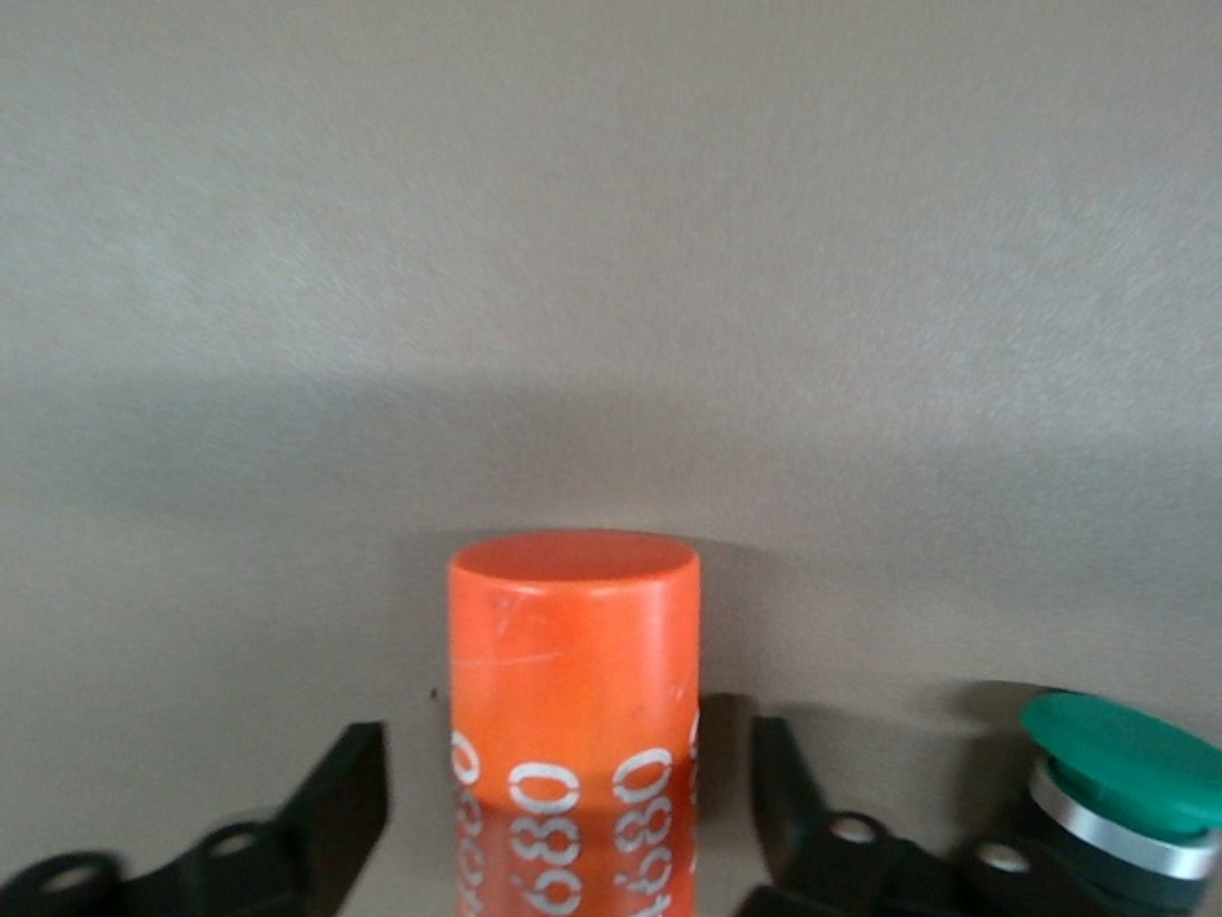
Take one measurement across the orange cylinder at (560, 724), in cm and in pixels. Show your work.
Actual size ≈ 4.4 cm
Edges: (451, 724), (697, 724)
Apparent size = 697 - 451 = 246 px
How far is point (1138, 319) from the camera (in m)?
0.142
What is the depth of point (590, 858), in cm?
12.1
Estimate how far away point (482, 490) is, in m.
0.159
